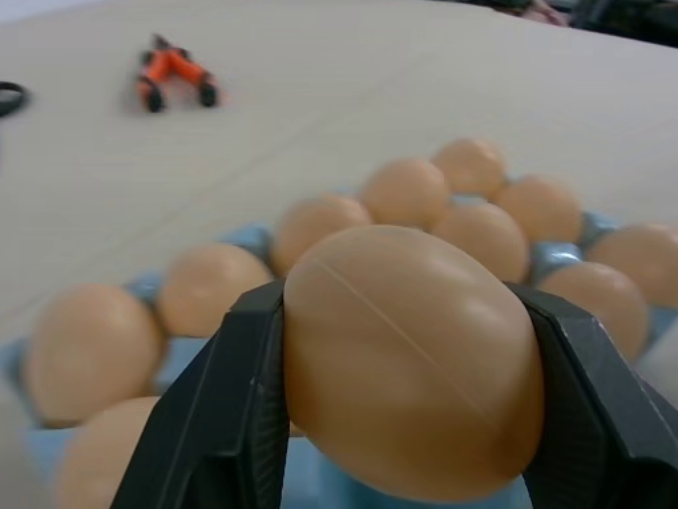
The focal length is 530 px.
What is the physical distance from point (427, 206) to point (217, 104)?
24.7 centimetres

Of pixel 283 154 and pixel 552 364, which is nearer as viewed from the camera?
pixel 552 364

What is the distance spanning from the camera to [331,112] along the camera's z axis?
16.08 inches

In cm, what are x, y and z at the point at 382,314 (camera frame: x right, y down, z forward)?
(0.6, 0.9, 7.7)

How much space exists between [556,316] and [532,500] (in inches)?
1.15

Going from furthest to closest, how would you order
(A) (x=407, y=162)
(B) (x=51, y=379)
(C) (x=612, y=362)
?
(A) (x=407, y=162)
(B) (x=51, y=379)
(C) (x=612, y=362)

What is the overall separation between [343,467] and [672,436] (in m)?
0.05

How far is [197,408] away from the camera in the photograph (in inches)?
2.56

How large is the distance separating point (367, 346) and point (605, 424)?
0.03 metres

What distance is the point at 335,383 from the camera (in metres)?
0.08

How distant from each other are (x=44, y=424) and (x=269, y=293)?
0.10 m

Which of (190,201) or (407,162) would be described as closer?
(407,162)

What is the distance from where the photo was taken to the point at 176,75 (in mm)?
442

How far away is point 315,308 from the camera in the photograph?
83 mm

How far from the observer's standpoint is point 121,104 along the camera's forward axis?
1.313 ft

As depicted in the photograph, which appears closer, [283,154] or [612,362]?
[612,362]

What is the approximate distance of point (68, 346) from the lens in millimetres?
149

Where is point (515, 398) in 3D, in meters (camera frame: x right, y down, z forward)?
(0.025, 0.021, 0.074)

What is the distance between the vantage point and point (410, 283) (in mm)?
79

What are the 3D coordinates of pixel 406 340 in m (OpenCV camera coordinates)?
(0.010, 0.013, 0.075)

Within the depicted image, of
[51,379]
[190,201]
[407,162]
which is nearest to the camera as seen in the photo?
[51,379]

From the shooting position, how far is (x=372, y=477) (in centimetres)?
7.9

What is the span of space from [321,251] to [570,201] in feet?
0.60
